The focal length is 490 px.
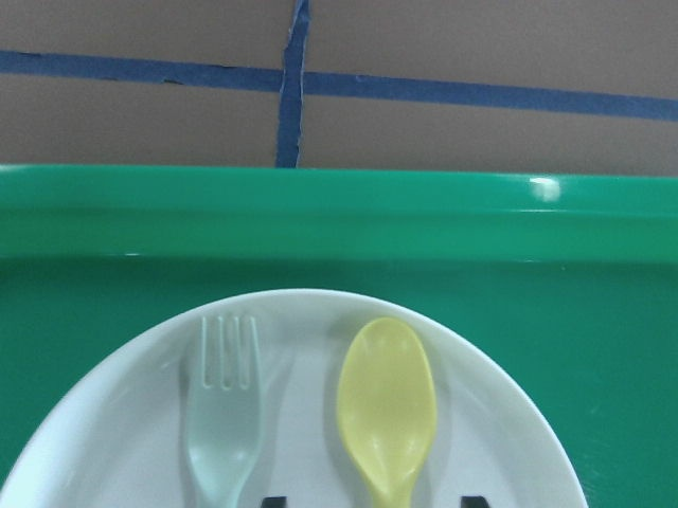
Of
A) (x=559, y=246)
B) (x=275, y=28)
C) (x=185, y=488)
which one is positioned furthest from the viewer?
(x=275, y=28)

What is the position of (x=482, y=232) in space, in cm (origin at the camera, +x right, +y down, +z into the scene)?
(5.0, -0.8, 17.2)

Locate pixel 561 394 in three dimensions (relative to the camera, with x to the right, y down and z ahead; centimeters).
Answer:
(8.3, 5.1, 18.2)

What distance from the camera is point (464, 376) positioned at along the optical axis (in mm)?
165

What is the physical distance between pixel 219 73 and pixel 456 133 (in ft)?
0.322

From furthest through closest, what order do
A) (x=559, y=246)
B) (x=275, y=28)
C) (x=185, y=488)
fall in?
(x=275, y=28) → (x=559, y=246) → (x=185, y=488)

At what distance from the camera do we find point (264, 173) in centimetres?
15.5

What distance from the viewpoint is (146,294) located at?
17.7 centimetres

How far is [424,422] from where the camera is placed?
162 mm

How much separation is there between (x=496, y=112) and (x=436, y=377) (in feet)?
0.364

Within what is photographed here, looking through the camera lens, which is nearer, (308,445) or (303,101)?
(308,445)

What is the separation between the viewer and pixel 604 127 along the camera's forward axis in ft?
0.672

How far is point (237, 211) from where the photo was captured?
0.155m

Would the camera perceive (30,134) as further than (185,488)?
Yes

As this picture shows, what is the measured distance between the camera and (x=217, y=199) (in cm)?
15.4

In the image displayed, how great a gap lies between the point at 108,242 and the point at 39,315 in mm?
36

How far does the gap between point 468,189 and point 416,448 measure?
0.086 metres

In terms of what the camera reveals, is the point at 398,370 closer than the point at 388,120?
Yes

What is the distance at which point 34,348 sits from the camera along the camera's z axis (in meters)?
0.172

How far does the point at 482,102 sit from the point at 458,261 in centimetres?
6.9

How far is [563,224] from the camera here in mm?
168

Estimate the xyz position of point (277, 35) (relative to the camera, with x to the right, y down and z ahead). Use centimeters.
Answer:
(-2.5, -9.0, 20.0)

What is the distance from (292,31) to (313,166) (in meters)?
0.058
